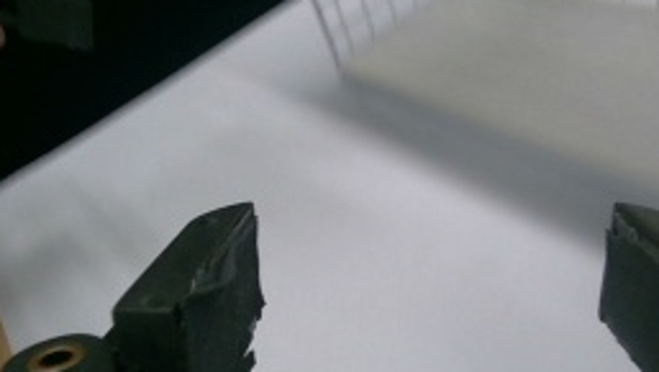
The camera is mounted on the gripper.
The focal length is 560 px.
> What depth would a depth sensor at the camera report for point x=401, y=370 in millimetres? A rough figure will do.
255 mm
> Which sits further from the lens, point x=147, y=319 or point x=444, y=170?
Point x=444, y=170
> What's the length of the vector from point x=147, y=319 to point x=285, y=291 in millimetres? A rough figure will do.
253 mm
